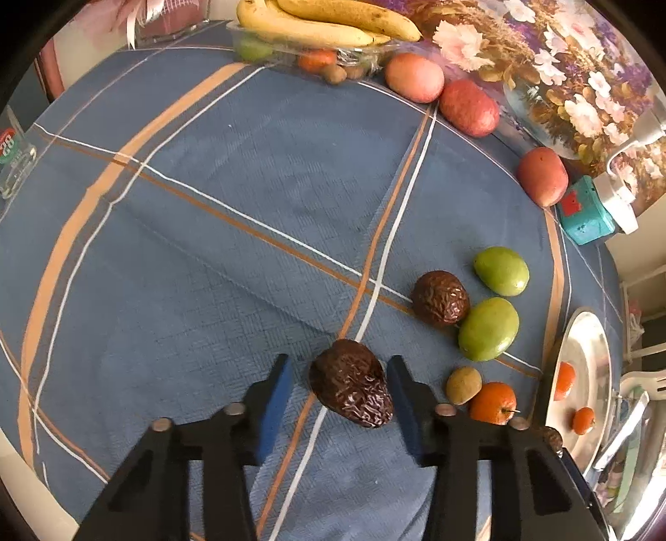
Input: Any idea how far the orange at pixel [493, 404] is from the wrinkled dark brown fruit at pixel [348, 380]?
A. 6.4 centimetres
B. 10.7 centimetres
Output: B. 10.7 centimetres
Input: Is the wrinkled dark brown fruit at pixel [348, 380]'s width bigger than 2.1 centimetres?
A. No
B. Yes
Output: B. Yes
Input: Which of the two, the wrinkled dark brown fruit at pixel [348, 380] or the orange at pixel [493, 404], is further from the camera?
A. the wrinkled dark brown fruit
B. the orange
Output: B. the orange
